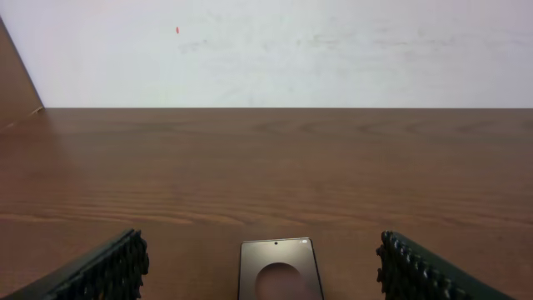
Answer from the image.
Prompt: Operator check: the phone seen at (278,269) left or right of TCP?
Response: Right

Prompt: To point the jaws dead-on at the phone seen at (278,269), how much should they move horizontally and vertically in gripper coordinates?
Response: Right by 11 mm / down by 152 mm

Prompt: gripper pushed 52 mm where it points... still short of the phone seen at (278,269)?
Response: Yes

